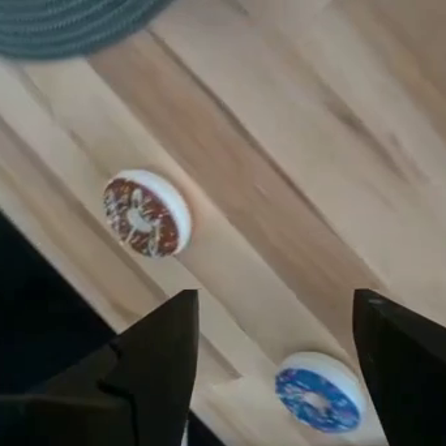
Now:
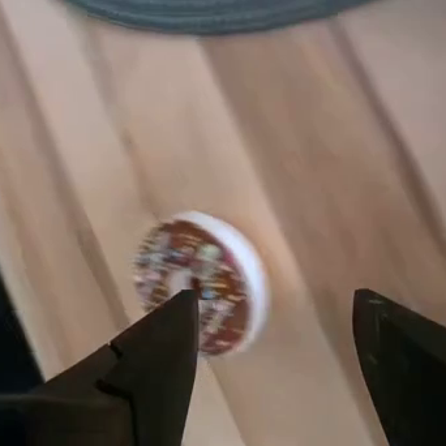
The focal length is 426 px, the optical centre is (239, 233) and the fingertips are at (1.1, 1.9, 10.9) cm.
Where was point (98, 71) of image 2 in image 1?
[36, 95]
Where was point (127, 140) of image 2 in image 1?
[73, 136]
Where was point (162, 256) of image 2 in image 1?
[115, 204]
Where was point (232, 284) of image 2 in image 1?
[156, 207]
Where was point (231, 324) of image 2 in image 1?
[166, 231]
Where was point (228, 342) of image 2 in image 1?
[172, 242]
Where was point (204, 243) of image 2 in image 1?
[132, 189]
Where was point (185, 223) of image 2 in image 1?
[119, 180]
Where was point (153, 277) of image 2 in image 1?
[116, 218]
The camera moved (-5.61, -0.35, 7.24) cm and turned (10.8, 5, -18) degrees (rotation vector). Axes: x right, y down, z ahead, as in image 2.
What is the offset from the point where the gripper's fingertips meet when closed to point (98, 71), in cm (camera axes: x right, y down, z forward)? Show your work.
In image 1: (36, 95)
Lens distortion: small
Without the rotation = (36, 95) rotated by (-10.8, -5, 18) degrees = (42, 115)
Parallax in x = 42 - 98 = -56 px
Pixels from centre = 42 - 239 = -197 px
Depth = (focal length · move right - pixels from centre · move ahead) / parallax = (426 · (-5.61) - (-197) · 7.24) / (-56) = (-2389.86 - (-1426.28)) / (-56) = -963.58 / (-56) = 17.2 cm
Right of the camera = (x - centre x) · depth / focal length = (98 - 239) · 17.2 / 426 = -5.7 cm
Down from the camera = (y - centre y) · depth / focal length = (71 - 233) · 17.2 / 426 = -6.5 cm
Offset = (right, down, depth) - fingertips = (-5.7, -6.5, 17.2) - (1.1, 1.9, 10.9) = (-6.8, -8.4, 6.3) cm
Would the fingertips close on that exact spot? no
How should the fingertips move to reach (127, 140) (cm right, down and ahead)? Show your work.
In image 1: (73, 136)
Lens distortion: small
Without the rotation = (73, 136) rotated by (-10.8, -5, 18) degrees = (62, 163)
Parallax in x = 62 - 127 = -65 px
Pixels from centre = 62 - 239 = -177 px
Depth = (focal length · move right - pixels from centre · move ahead) / parallax = (426 · (-5.61) - (-177) · 7.24) / (-65) = (-2389.86 - (-1281.48)) / (-65) = -1108.38 / (-65) = 17.1 cm
Right of the camera = (x - centre x) · depth / focal length = (127 - 239) · 17.1 / 426 = -4.5 cm
Down from the camera = (y - centre y) · depth / focal length = (140 - 233) · 17.1 / 426 = -3.7 cm
Offset = (right, down, depth) - fingertips = (-4.5, -3.7, 17.1) - (1.1, 1.9, 10.9) = (-5.6, -5.6, 6.2) cm
Would the fingertips close on that exact spot? no
